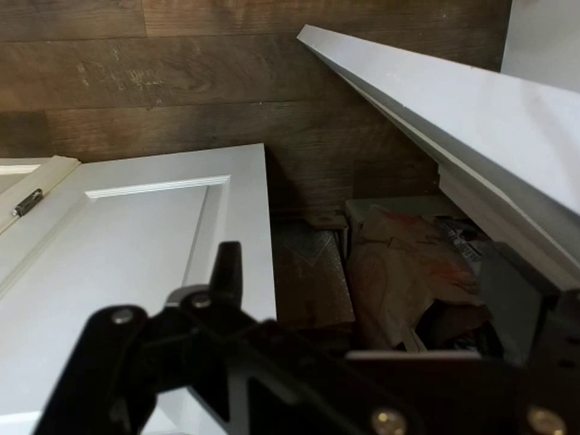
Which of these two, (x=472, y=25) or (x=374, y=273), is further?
(x=472, y=25)

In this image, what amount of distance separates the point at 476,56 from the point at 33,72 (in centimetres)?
105.9

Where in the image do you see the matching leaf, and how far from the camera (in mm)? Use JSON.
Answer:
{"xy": [158, 229], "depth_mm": 717}

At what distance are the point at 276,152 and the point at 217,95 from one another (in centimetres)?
20.5

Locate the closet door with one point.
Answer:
[526,132]

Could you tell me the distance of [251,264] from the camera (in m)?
0.583

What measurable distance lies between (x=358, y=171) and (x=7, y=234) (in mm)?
816

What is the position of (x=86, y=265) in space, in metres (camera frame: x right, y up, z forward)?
(-0.288, -0.068, 0.623)

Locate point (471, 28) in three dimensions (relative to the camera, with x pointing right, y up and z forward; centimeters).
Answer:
(43.3, 45.2, 106.6)

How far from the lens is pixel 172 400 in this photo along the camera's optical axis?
1.268ft

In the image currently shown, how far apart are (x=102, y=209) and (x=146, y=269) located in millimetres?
280

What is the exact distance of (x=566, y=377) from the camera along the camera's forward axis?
82mm

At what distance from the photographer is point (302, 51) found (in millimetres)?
1053

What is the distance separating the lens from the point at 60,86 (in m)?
1.039

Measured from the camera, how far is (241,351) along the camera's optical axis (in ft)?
0.295

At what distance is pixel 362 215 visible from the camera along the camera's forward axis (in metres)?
1.135

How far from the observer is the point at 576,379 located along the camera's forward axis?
0.082 meters

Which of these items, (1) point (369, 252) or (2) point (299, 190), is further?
(2) point (299, 190)

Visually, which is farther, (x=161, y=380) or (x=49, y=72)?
(x=49, y=72)
